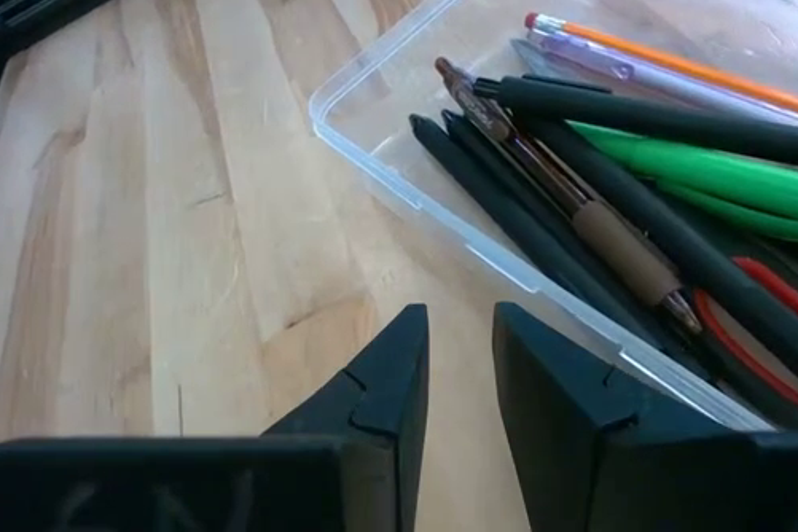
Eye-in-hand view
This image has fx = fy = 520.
The side of the gripper that the orange pencil is on is the right.
The distance from the camera to the green pen is 13.6 centimetres.
Looking through the camera, the orange pencil is about 17.2 centimetres away.
The green pen lies to the gripper's right.
To be aimed dead at the green pen, I should move in my camera view up.
